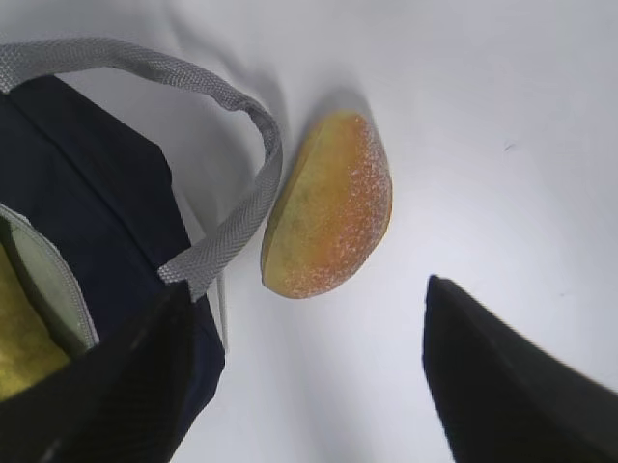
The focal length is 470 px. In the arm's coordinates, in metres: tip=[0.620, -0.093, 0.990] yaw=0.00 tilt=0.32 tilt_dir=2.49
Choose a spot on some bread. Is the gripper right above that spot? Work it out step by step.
Bread: pixel (329, 219)
Where the gripper would land: (366, 203)
Error right in the picture ≈ -0.018 m
Error up in the picture ≈ -0.009 m
Picture right, in the arm's axes = (cos(yaw), sin(yaw)) = (cos(0.00), sin(0.00)) = (1.000, 0.000)
Picture up, in the arm's axes = (-sin(yaw), cos(yaw)) = (0.000, 1.000)
Move = error right × picture right + error up × picture up = -0.018 × (1.000, 0.000) + (-0.009) × (0.000, 1.000) = (-0.018, -0.009) m
Target = tip + move = (0.620, -0.093) + (-0.018, -0.009) = (0.602, -0.102) m
Length of the move = √((-0.018)² + (-0.009)²) = 0.02012 m
Lined up (within 0.02 m)? 0.02012 ≥ 0.02, so no
